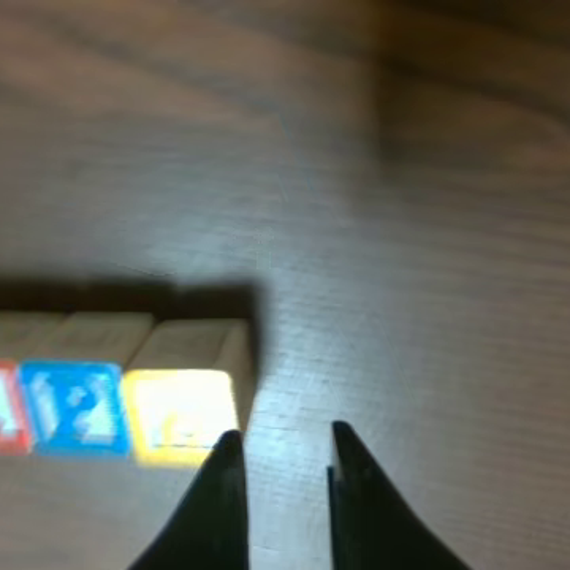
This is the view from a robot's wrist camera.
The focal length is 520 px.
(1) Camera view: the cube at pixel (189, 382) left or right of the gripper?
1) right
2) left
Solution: 2) left
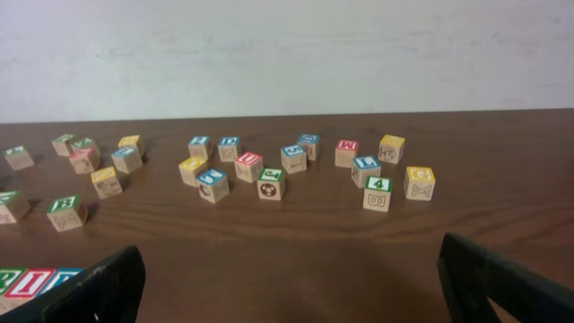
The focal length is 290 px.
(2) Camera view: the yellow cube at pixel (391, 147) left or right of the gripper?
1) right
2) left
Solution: 1) right
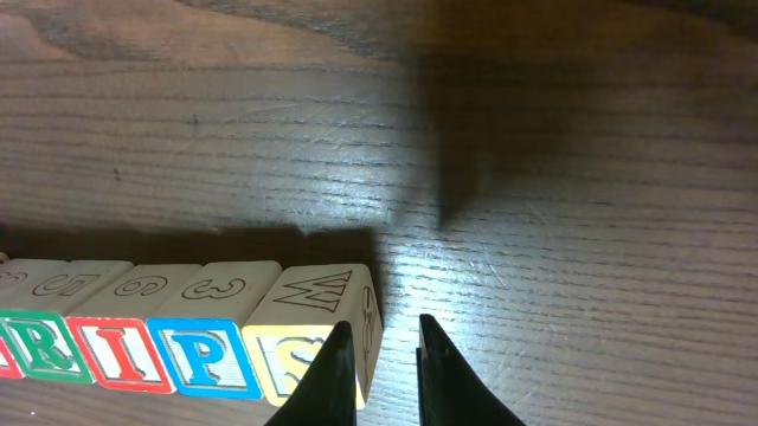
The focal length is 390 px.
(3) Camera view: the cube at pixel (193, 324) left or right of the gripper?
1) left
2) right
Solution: 1) left
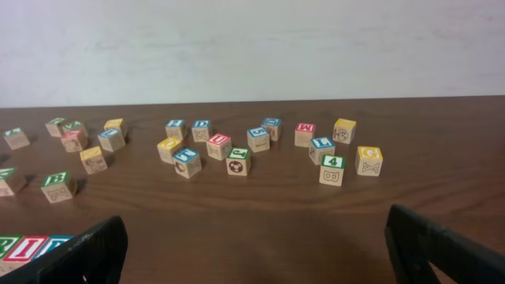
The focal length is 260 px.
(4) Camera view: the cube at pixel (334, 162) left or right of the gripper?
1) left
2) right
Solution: 2) right
